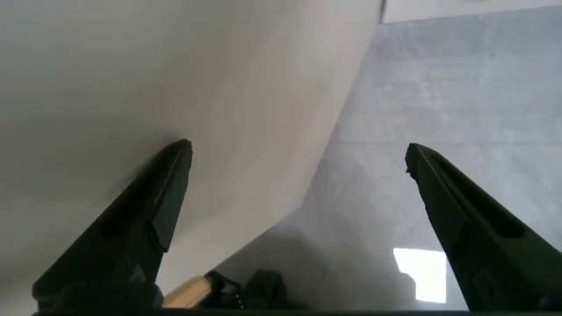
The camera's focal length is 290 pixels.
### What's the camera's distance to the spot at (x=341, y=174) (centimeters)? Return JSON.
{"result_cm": 63}

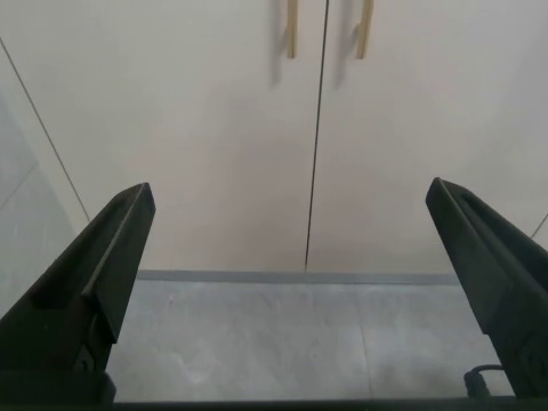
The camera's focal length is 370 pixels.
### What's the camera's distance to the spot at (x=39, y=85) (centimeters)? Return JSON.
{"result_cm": 43}

